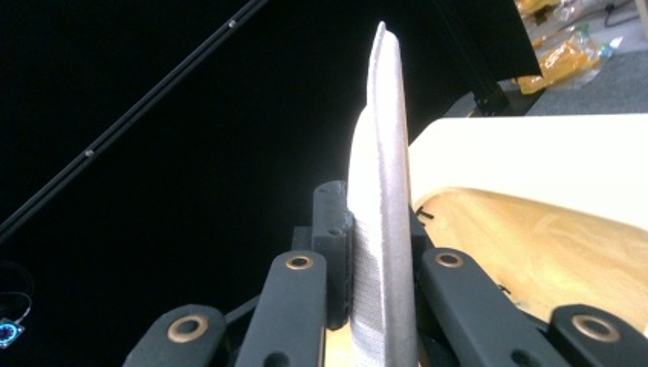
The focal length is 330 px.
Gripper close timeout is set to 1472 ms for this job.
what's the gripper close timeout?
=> 1472 ms
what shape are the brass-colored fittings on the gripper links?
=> Round, like rings.
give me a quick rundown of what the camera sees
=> A dark gripper is holding a folded, light-colored piece of fabric upright in the middle of the view. To the right is a white surface with a tan area, and some orange-yellow plastic packaging sits on a grey floor in the top corner. The left side is mostly black, with a thin rail running diagonally and a small blue-lit device at the edge.
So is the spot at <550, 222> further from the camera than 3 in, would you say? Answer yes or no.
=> yes
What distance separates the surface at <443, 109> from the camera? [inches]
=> 59.8
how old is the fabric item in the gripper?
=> Can't tell from a photo.
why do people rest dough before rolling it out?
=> Resting relaxes the gluten, so the dough rolls out easily without springing back.
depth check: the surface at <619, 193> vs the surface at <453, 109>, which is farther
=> surface at <453, 109>
